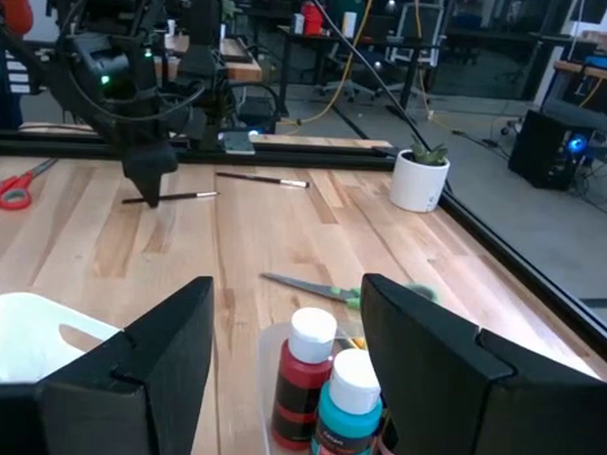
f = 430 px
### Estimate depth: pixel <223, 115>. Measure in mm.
Approximately 705 millimetres.

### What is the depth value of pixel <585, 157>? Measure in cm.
Around 333.0 centimetres.

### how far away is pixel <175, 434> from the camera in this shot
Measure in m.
0.071 metres from the camera.

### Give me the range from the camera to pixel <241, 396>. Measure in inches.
It's about 12.7 inches away.

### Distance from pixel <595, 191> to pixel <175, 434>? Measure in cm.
Just about 398.5 centimetres.

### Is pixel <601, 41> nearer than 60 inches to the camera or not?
No

